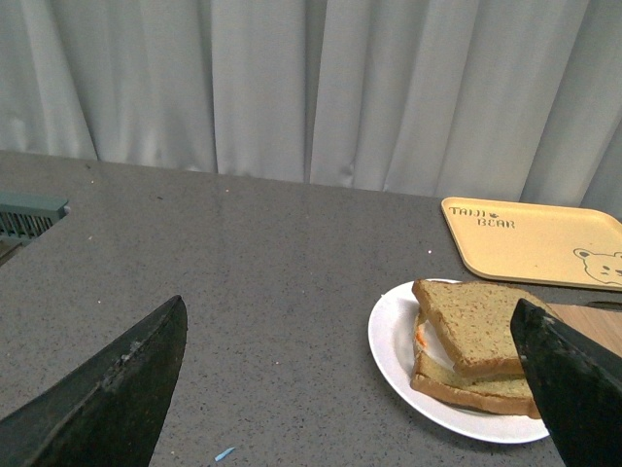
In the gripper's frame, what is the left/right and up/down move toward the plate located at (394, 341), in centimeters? 7.8 cm to the right, 23.0 cm down
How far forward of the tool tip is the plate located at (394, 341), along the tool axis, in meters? 0.220 m
